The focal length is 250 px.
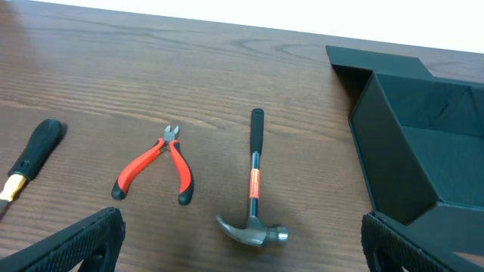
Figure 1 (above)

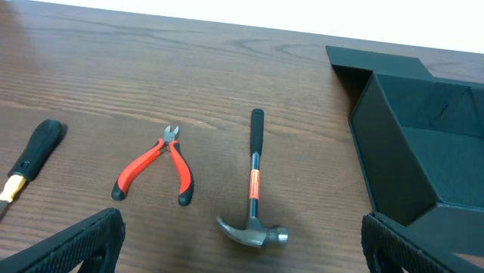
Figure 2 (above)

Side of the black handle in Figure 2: left.
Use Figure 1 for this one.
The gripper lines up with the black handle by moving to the left.
